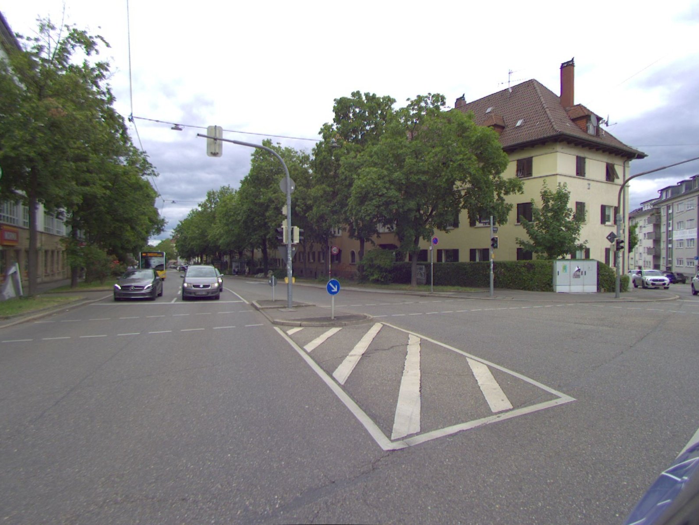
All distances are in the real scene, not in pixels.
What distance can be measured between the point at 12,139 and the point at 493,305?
58.0 ft

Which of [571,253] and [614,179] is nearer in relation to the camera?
[571,253]

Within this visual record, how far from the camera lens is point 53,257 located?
41.3 meters

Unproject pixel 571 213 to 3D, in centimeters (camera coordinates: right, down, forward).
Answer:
(1406, -299, 2829)

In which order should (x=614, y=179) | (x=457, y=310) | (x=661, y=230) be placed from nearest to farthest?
(x=457, y=310), (x=614, y=179), (x=661, y=230)

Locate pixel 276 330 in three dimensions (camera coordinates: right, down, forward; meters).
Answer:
(-1.68, 1.51, 9.93)

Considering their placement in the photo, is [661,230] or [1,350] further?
[661,230]

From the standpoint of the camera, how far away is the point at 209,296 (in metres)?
21.7

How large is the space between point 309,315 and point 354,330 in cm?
236

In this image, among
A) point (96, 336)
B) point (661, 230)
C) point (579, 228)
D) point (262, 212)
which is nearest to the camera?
point (96, 336)

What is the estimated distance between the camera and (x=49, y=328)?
10252 mm

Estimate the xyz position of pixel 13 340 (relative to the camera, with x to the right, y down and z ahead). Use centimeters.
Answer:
(-693, 155, 862)

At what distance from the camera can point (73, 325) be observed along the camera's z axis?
35.6ft

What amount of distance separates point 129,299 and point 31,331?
1016 centimetres

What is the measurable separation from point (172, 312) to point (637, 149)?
32.6m

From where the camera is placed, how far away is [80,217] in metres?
24.9

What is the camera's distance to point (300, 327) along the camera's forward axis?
1049cm

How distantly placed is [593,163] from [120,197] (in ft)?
102

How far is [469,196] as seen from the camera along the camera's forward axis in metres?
24.2

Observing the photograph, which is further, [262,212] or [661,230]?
[661,230]

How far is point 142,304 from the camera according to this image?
685 inches

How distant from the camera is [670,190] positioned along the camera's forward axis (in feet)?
253

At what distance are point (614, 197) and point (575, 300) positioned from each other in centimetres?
1586
